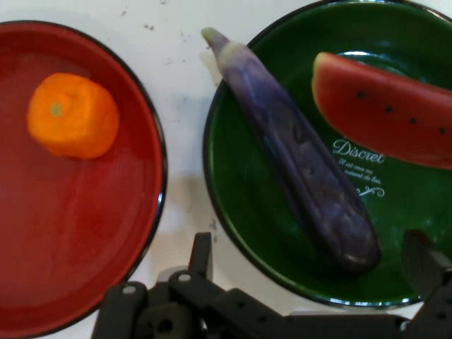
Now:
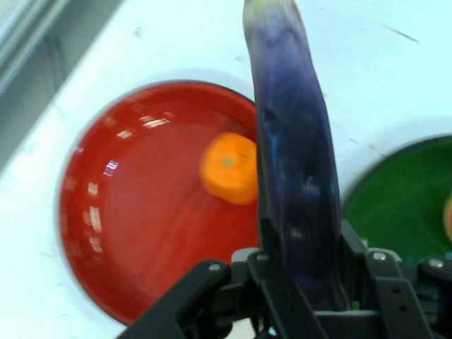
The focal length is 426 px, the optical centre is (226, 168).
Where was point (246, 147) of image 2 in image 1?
[75, 86]
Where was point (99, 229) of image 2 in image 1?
out of view
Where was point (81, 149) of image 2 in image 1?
out of view
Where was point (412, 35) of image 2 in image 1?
out of view
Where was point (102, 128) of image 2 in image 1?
out of view
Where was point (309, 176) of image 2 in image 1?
moved
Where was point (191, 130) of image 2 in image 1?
[18, 85]
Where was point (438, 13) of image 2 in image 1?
out of view
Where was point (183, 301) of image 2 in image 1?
on the gripper
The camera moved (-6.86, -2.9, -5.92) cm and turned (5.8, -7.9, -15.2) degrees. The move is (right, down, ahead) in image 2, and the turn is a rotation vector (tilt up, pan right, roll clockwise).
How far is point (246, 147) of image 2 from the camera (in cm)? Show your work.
Match in image 1: (75, 86)
Lens distortion: small
Corrected for the turn = (75, 86) rotated by (-5.8, 7.9, 15.2) degrees = (159, 104)
Parallax in x = 159 - 246 = -87 px
Pixels from centre = 159 - 226 = -67 px
Depth = (focal length * move right - pixels from centre * move ahead) / parallax = (426 * (-6.86) - (-67) * (-5.92)) / (-87) = (-2922.36 - 396.64) / (-87) = -3319 / (-87) = 38.1 cm
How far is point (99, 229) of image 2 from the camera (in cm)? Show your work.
Match in image 1: out of view, so can't triangulate
Depth ~ 44.7 cm
